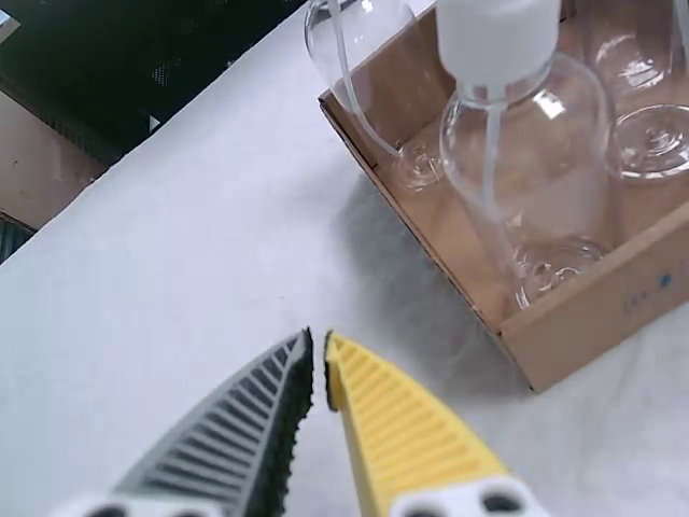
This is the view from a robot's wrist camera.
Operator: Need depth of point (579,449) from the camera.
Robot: 6 in or so.
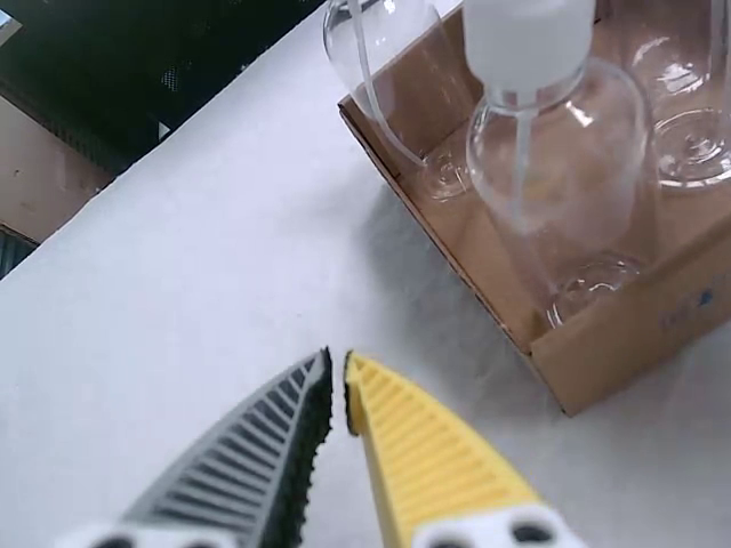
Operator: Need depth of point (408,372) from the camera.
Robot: 7 in or so.
